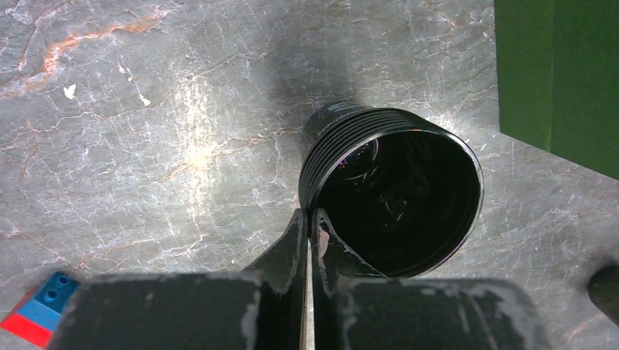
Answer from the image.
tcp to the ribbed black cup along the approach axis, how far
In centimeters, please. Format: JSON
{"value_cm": 5.3}
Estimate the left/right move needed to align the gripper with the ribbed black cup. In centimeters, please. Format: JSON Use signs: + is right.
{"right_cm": 5.5}
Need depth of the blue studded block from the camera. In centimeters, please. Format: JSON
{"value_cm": 24.3}
